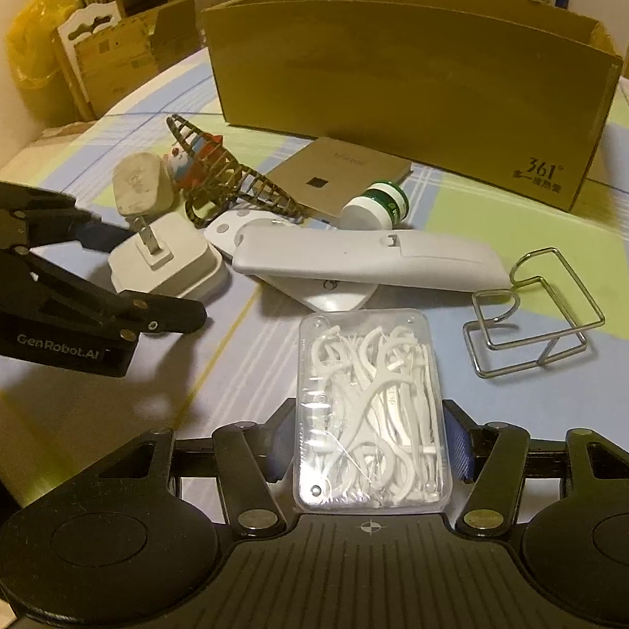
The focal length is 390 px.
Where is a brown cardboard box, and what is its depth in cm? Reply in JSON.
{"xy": [484, 84], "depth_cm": 21.1}
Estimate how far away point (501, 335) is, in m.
0.196
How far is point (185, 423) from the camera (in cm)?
16.6
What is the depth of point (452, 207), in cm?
25.8
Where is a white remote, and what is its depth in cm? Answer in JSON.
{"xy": [409, 258], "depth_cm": 19.0}
